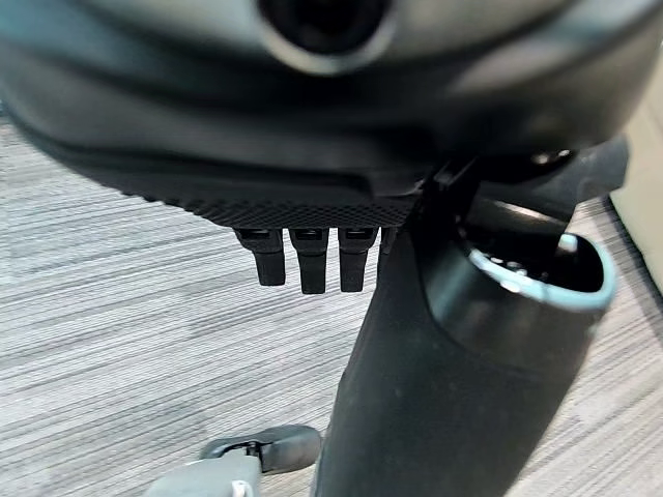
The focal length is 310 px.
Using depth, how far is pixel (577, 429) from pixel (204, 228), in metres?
0.981 m
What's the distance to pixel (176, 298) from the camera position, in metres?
0.528 m
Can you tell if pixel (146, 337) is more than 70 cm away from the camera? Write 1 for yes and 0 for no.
0
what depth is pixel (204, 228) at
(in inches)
22.2 in
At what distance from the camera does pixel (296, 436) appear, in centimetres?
51.2 cm
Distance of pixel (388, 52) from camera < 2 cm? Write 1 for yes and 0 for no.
0
